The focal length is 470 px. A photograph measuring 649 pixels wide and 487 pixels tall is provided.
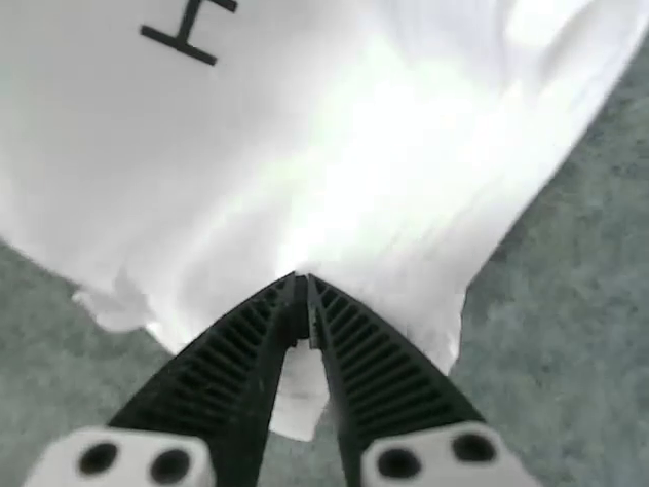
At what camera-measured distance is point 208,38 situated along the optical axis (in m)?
0.136

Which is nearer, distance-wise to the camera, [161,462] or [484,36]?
[161,462]

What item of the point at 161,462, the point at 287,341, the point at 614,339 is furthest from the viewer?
the point at 614,339

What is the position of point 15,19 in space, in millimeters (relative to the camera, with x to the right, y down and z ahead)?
(-88, -64, 130)

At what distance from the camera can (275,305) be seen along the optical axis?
0.395ft

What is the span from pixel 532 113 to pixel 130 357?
168mm

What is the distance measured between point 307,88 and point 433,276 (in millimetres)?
73

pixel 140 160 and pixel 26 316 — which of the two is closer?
pixel 140 160

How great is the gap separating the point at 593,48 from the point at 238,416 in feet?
0.418

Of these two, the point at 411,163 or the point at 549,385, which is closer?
the point at 411,163

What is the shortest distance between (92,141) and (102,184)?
0.015 meters

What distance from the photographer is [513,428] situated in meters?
0.193

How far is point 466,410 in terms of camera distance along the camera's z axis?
0.085 m

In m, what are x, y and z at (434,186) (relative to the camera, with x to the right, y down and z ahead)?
(0.034, -0.018, 0.146)

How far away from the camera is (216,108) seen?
0.144m

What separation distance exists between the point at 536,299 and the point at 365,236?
0.214 ft

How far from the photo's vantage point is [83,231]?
16.2cm

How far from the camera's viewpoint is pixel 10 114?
0.469ft

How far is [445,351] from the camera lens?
0.168m

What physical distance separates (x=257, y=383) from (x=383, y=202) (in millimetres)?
74

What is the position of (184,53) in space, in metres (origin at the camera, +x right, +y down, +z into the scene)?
(-0.042, -0.057, 0.138)

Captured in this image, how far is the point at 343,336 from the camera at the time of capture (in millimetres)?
110

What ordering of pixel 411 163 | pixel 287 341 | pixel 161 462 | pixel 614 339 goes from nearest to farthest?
pixel 161 462
pixel 287 341
pixel 411 163
pixel 614 339
